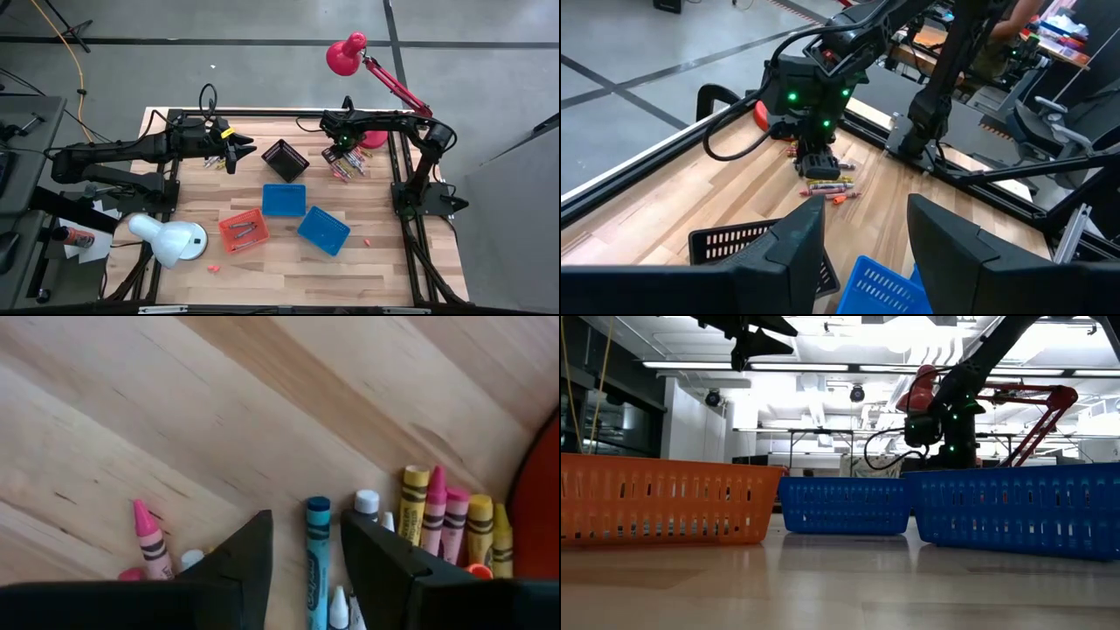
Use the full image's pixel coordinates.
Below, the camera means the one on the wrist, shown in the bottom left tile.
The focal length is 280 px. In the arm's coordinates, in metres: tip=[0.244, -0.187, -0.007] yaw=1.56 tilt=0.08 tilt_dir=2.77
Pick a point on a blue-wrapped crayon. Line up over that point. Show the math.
Blue-wrapped crayon: pixel (316, 551)
Where the gripper would land: (312, 520)
Offset right in the image ≈ 0.002 m
Offset up in the image ≈ -0.012 m
Image right, in the arm's axes = (cos(yaw), sin(yaw)) = (cos(1.56), sin(1.56)) = (0.011, 1.000)
Image up, in the arm's axes = (-sin(yaw), cos(yaw)) = (-1.000, 0.011)
Move = offset right · image right + offset up · image up = 0.002 · (0.011, 1.000) + (-0.012) · (-1.000, 0.011) = (0.012, 0.002) m
Goal = tip + move = (0.244, -0.187) + (0.012, 0.002) = (0.256, -0.185) m
Distance to move = √(0.012² + 0.002²) = 0.012 m
Lined up before the move (within 0.02 m)? 0.012 < 0.02, so yes
